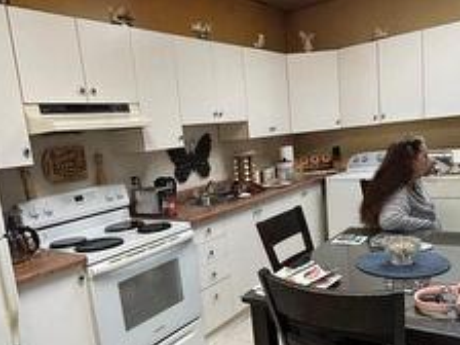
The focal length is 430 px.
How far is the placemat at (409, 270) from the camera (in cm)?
175.9
